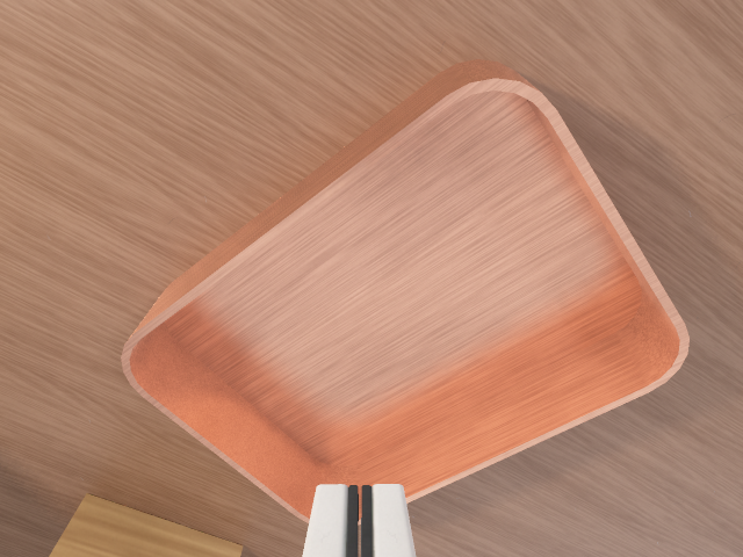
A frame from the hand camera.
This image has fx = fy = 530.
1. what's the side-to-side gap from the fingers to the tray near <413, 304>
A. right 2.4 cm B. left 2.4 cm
A.
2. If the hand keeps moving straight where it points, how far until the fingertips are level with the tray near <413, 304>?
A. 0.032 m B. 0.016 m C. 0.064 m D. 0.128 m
D.
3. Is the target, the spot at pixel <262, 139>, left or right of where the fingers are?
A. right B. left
B.
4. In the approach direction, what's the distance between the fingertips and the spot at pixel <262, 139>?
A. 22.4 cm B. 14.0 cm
B.
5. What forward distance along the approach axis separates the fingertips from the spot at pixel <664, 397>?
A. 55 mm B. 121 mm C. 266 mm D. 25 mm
B.
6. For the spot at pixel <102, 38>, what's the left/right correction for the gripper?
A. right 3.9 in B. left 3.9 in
B.
